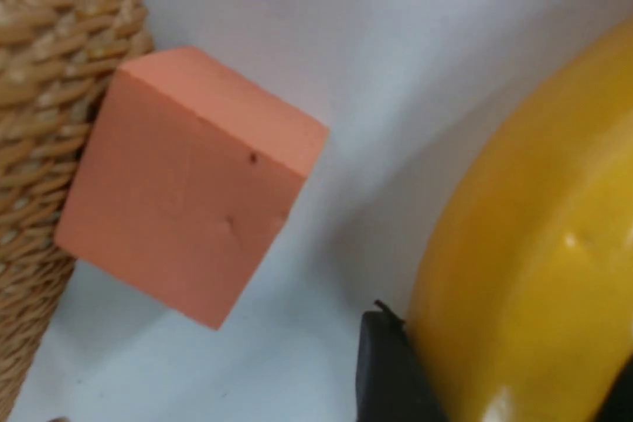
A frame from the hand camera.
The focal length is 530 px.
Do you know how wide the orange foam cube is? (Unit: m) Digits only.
0.032
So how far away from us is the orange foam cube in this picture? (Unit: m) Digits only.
0.082
